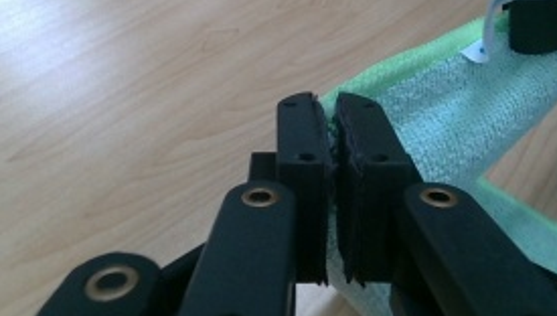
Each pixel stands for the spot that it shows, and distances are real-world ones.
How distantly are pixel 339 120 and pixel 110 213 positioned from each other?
5.78 inches

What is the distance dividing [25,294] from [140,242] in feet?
0.158

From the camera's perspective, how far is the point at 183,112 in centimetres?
24.7

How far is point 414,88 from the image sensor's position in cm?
11.6

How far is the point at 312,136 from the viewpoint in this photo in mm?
90

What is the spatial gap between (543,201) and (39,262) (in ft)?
0.783

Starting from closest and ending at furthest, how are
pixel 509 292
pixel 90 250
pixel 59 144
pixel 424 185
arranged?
pixel 509 292
pixel 424 185
pixel 90 250
pixel 59 144

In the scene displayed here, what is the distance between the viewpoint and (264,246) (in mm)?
64

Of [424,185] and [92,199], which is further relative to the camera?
[92,199]

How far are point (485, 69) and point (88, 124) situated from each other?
0.652ft

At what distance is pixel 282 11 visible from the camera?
309mm

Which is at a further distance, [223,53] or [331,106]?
[223,53]

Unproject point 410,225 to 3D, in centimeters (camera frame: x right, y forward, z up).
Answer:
(2.1, 6.9, -1.1)

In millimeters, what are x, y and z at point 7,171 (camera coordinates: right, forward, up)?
(-134, 220, -6)

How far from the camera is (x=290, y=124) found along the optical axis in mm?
94

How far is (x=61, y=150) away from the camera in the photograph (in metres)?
0.228

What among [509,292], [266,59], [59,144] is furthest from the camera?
[266,59]

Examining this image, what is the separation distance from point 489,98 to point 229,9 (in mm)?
223

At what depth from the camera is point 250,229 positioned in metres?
0.067

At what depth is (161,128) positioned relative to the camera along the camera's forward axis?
0.786 ft

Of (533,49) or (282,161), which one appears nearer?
(282,161)

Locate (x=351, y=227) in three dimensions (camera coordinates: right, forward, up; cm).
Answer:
(1.4, 8.5, -1.3)
